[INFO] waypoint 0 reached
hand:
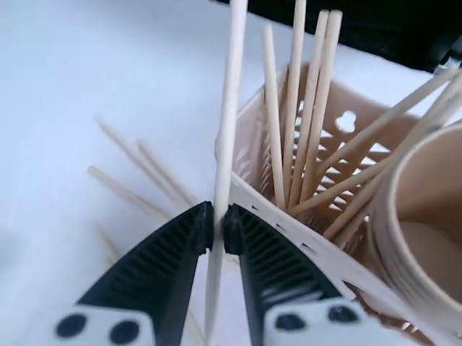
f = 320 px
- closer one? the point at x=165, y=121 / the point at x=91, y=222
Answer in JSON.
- {"result": "point at x=91, y=222"}
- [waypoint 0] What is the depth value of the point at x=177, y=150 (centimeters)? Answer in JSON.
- {"result_cm": 34.2}
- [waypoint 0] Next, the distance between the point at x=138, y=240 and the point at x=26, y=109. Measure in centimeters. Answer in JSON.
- {"result_cm": 21.8}
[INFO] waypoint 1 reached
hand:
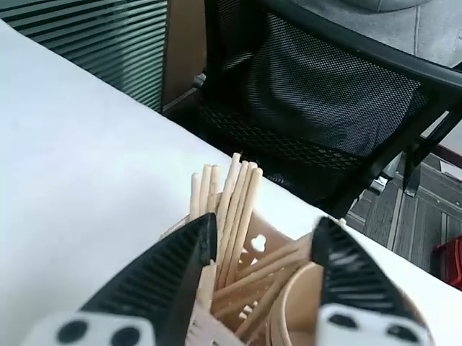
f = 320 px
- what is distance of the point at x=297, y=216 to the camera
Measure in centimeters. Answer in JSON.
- {"result_cm": 43.4}
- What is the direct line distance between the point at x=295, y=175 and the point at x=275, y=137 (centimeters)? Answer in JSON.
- {"result_cm": 10.7}
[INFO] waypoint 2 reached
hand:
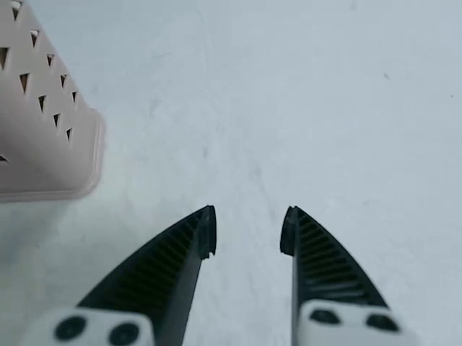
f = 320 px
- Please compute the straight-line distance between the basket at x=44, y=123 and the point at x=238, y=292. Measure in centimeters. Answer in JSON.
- {"result_cm": 14.8}
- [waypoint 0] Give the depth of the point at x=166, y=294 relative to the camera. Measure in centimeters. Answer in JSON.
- {"result_cm": 8.8}
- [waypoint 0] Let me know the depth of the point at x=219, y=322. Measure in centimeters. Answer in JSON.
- {"result_cm": 26.5}
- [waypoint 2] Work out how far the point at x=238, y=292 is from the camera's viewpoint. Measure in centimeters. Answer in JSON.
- {"result_cm": 20.7}
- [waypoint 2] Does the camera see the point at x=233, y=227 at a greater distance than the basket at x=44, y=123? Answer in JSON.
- {"result": true}
